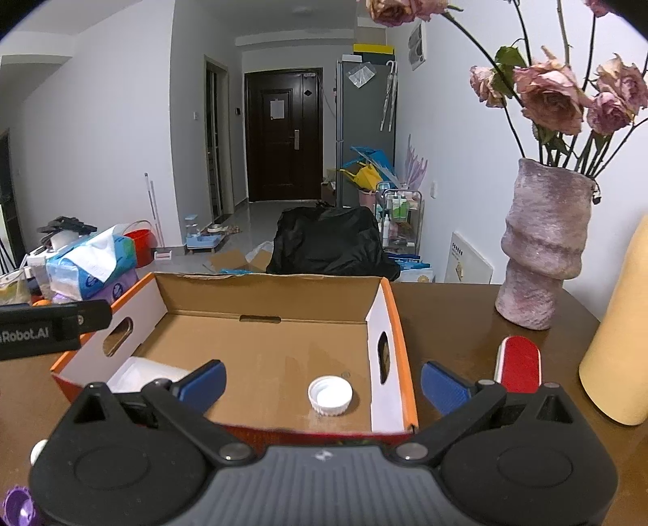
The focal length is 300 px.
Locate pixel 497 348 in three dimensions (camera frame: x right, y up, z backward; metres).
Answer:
(0.231, -0.076, -0.352)

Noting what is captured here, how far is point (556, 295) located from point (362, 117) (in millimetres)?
2686

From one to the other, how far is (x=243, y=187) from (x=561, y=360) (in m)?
4.67

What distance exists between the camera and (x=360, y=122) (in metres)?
2.50

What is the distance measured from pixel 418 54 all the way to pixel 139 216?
270.8 cm

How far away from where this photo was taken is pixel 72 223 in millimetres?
371

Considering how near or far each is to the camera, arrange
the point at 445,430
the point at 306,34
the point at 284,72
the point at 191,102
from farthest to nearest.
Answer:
the point at 284,72 > the point at 306,34 > the point at 191,102 > the point at 445,430

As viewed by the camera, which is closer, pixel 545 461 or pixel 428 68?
pixel 545 461

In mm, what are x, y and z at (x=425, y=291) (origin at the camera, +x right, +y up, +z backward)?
(168, 1, -488)

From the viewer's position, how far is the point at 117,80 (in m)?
1.75

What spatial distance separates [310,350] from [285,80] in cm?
462.7

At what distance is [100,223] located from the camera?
239.4cm

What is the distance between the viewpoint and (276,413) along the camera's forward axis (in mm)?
276

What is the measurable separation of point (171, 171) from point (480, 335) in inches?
106.36

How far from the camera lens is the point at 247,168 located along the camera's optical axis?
431.4cm

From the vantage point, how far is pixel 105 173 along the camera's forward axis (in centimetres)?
217.0

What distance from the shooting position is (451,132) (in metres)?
1.27

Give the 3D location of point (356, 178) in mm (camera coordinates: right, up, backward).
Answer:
(268, 983, -2475)

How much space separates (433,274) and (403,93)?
1.65 metres

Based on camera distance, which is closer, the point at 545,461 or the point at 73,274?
the point at 545,461

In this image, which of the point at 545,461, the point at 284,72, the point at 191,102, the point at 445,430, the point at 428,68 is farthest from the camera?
the point at 284,72

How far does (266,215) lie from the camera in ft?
12.36

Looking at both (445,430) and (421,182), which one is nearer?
(445,430)
